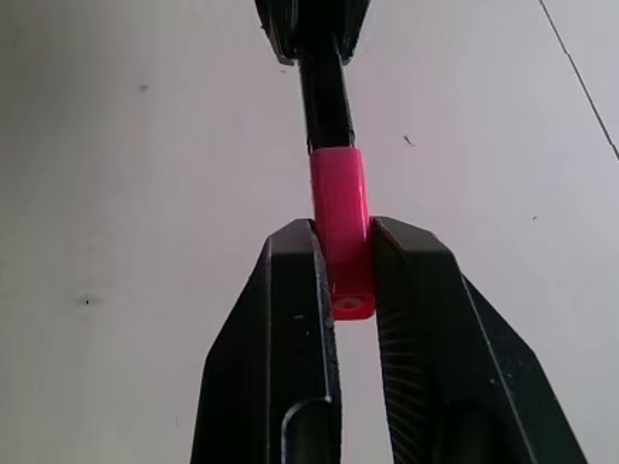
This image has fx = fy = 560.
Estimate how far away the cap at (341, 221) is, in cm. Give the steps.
Real size ≈ 3.1 cm
Edge pixels: (335, 146), (351, 320)
Apparent size = √((351 − 335)² + (320 − 146)²) = 175 px
Depth = focal length × real size ÷ apparent size = 560 × 3.1 ÷ 175 = 9.9 cm
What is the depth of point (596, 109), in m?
0.27
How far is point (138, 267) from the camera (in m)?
0.18
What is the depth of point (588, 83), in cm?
28.1
